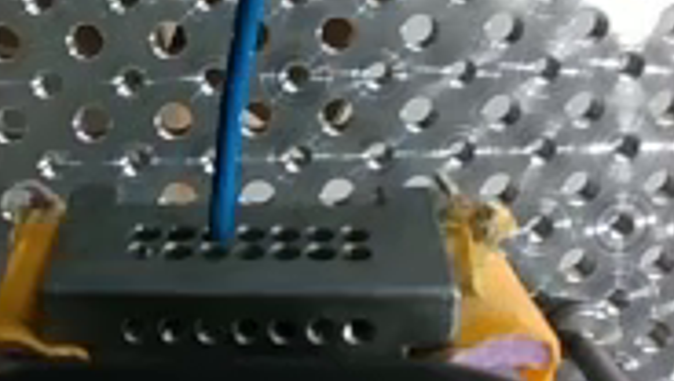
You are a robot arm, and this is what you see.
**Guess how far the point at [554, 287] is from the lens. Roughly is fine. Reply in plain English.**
The distance between the lens and the point at [554, 287] is 12 in.

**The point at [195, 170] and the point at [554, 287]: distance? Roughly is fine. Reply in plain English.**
The direct distance between the point at [195, 170] and the point at [554, 287] works out to 4 in.

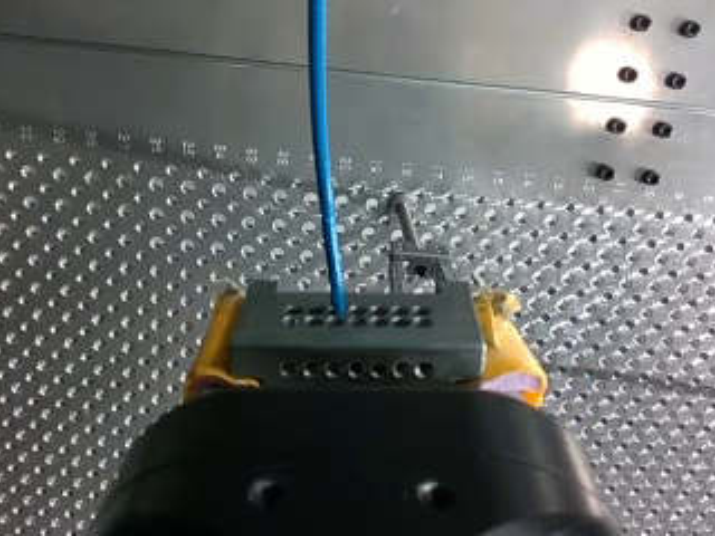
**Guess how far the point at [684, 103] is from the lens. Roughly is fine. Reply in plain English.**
The distance between the lens and the point at [684, 103] is 17 in.

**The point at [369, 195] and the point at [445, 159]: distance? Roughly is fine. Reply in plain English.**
The direct distance between the point at [369, 195] and the point at [445, 159] works out to 2 in.

